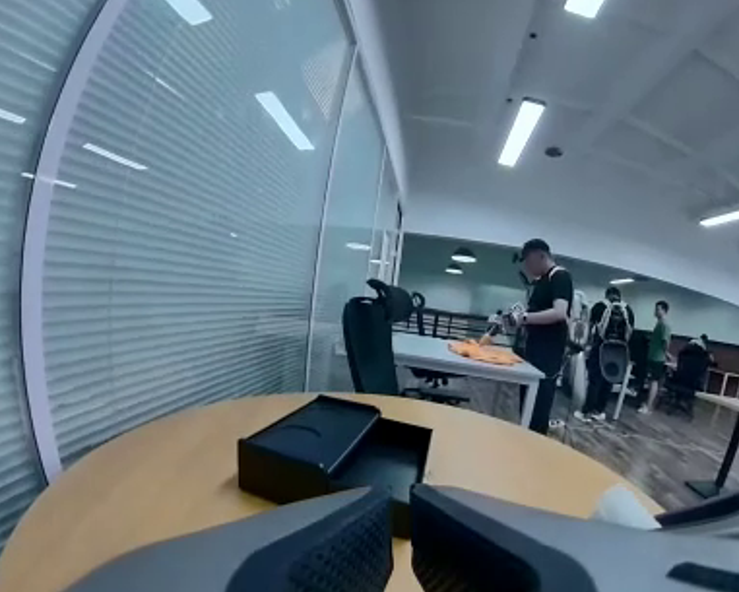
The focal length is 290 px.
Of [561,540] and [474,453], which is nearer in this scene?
[561,540]

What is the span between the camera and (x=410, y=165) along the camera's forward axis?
4.253 metres

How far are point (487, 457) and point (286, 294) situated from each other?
87.8 cm

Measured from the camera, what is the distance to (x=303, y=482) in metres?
0.314

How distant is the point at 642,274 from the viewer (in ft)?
11.828

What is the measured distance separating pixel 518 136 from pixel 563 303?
1.998m

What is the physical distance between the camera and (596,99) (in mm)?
2615

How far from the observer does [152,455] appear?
38.2cm

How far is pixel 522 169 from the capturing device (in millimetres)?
3933

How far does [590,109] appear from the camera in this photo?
2817 mm

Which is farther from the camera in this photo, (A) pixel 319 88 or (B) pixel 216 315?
(A) pixel 319 88

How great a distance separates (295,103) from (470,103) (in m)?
3.307

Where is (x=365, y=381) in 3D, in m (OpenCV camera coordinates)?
(-0.016, 0.284, 0.949)

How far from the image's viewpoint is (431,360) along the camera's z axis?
5.072 ft

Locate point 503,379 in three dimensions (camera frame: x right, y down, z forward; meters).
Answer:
(0.726, 0.441, 1.439)

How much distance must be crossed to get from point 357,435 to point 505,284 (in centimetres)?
486.0

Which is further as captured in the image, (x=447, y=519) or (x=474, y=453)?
(x=474, y=453)

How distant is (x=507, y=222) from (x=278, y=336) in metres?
4.074

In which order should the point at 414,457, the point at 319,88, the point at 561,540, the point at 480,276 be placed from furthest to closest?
the point at 480,276
the point at 319,88
the point at 414,457
the point at 561,540

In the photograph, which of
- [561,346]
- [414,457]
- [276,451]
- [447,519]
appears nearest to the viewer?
[447,519]

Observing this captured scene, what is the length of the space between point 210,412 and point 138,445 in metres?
0.190

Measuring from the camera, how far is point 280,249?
1.027 m

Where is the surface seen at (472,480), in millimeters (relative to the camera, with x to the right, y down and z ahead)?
(171, 308, 411)
